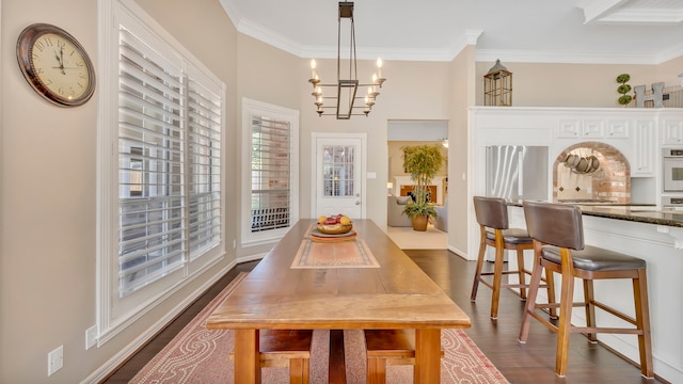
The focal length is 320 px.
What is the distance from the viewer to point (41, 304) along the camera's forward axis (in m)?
1.51

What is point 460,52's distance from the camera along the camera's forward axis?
16.5 ft

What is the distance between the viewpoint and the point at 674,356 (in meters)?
1.84

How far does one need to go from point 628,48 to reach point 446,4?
11.6 ft

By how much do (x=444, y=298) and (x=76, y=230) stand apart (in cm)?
191

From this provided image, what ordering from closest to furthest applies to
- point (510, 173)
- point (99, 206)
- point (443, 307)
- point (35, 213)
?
point (443, 307) < point (35, 213) < point (99, 206) < point (510, 173)

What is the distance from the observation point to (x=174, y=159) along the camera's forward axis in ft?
9.21

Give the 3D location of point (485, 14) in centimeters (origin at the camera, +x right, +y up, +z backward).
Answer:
(192, 238, -426)

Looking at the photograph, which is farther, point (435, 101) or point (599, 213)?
point (435, 101)

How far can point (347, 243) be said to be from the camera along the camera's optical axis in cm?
222

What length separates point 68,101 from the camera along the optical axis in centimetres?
161

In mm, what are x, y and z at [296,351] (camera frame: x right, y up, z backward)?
(-186, -653, -1303)

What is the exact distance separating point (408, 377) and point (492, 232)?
5.73 ft

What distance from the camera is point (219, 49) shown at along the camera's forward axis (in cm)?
381

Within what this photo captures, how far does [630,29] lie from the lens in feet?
15.1

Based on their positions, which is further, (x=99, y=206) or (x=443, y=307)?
(x=99, y=206)

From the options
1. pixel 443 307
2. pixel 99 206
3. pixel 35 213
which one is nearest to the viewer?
pixel 443 307

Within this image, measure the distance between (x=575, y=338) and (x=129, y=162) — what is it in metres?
3.50

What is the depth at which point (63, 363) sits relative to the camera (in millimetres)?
1638

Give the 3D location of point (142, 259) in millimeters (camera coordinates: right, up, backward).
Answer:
(-1464, -499, -2340)

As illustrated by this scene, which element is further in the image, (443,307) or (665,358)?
(665,358)

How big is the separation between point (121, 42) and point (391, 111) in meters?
4.14

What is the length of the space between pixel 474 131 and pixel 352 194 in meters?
2.16
